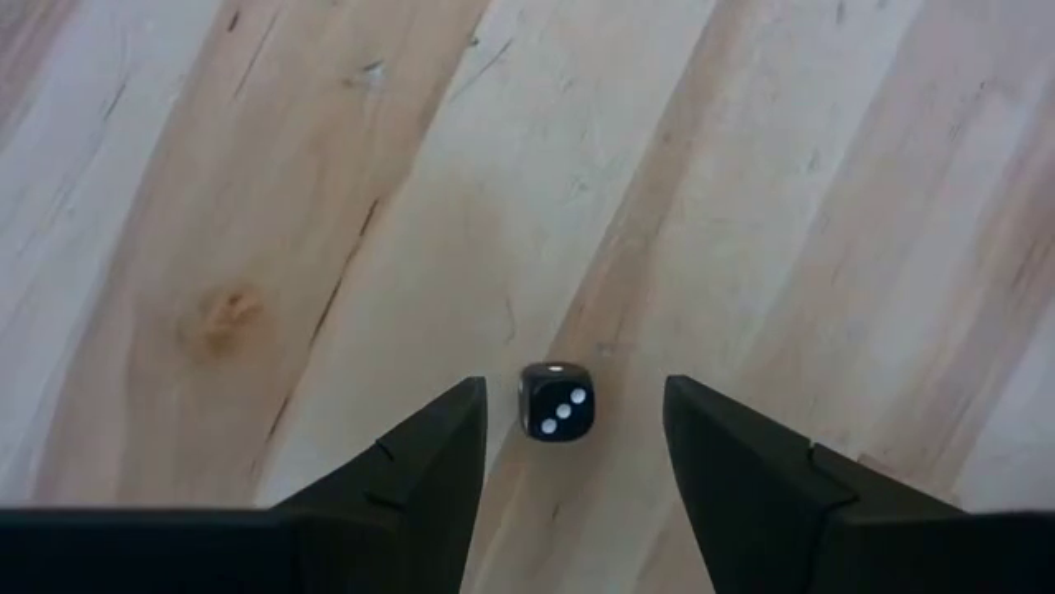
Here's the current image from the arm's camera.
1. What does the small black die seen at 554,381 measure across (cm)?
1.5 cm
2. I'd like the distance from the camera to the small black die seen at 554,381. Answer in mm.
109 mm
